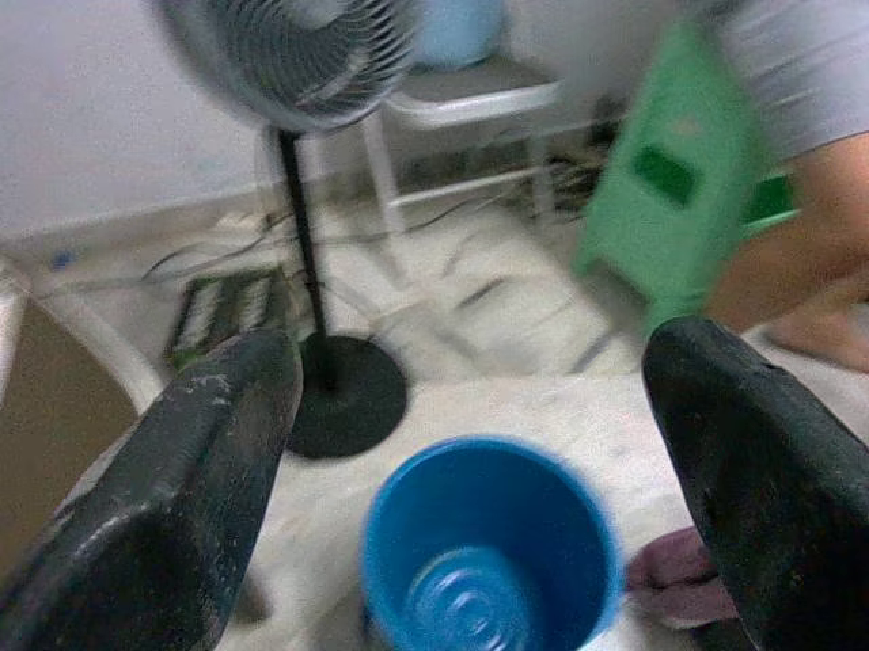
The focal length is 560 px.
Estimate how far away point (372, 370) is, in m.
1.008
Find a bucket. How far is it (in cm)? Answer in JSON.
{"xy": [484, 563], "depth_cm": 79.3}
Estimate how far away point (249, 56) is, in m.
0.492
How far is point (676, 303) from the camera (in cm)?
103.0
